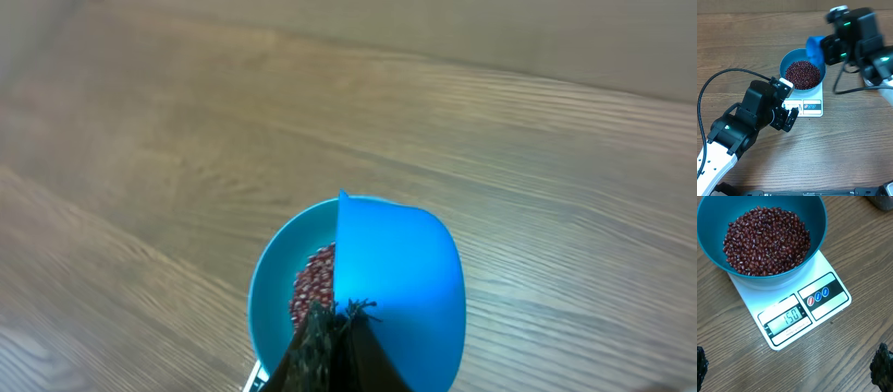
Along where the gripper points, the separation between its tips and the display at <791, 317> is 0.161 m.
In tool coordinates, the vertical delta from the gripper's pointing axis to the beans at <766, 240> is 0.028 m up.
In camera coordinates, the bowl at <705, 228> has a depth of 0.232 m.
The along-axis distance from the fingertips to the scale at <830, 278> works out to 0.204 m.
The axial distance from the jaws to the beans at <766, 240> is 0.208 m.
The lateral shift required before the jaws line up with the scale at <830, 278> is 0.062 m to the right.
